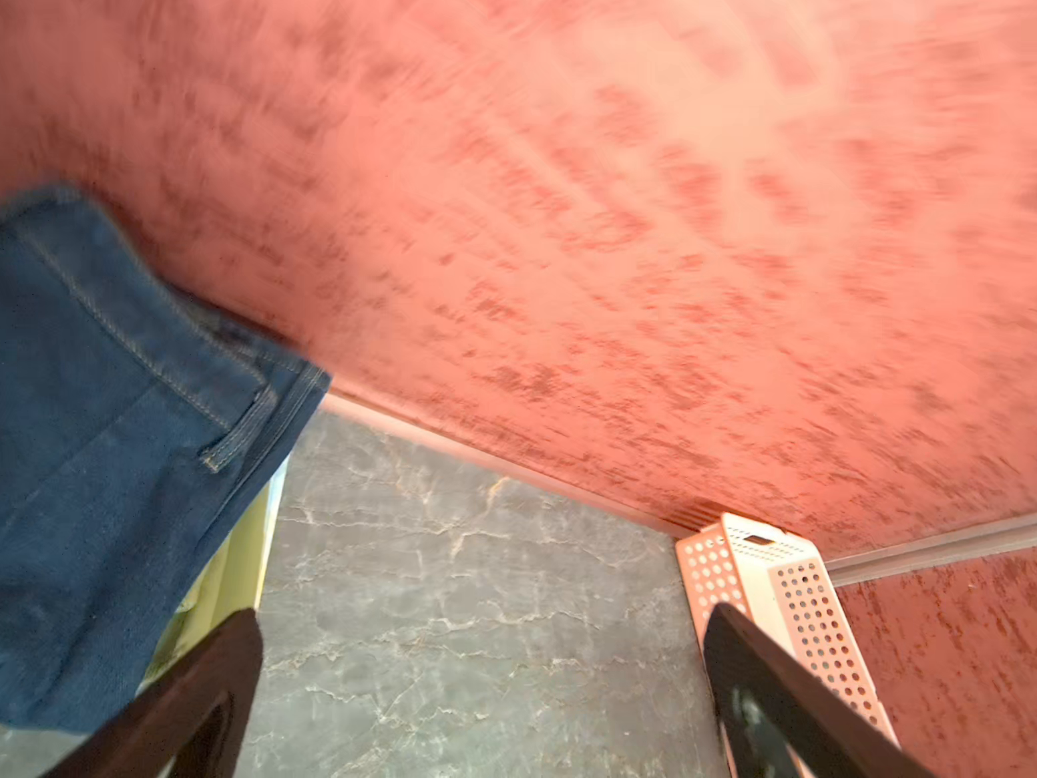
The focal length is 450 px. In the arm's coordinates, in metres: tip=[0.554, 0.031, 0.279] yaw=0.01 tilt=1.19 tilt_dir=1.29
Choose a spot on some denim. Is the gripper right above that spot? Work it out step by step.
Denim: at (75, 423)
Spot straight below the gripper: (211, 700)
Error right in the picture ≈ -0.114 m
Error up in the picture ≈ 0.109 m
Picture right, in the arm's axes = (cos(yaw), sin(yaw)) = (cos(0.01), sin(0.01)) = (1.000, 0.010)
Picture up, in the arm's axes = (-sin(yaw), cos(yaw)) = (-0.010, 1.000)
Move = error right × picture right + error up × picture up = -0.114 × (1.000, 0.010) + 0.109 × (-0.010, 1.000) = (-0.115, 0.108) m
Target = tip + move = (0.554, 0.031) + (-0.115, 0.108) = (0.439, 0.139) m
Distance to move = √((-0.115)² + 0.108²) = 0.158 m
Lined up (within 0.02 m)? 0.158 ≥ 0.02, so no
